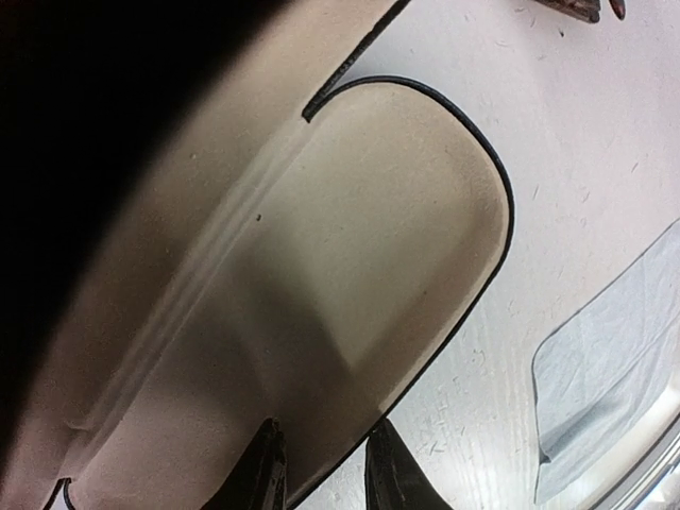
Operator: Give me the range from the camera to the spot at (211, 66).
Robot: about 77 millimeters
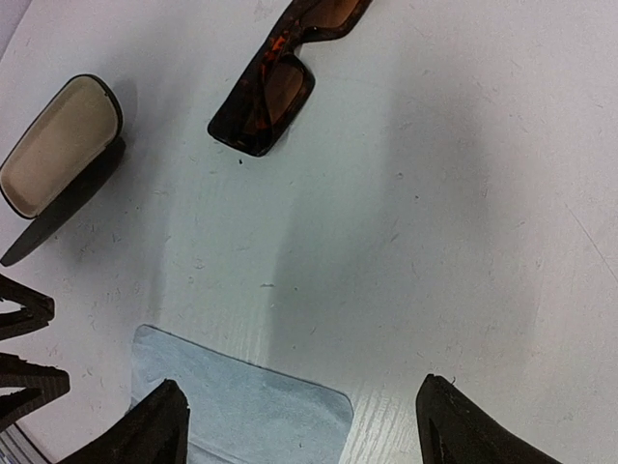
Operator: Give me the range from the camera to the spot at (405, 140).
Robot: about 153 millimeters
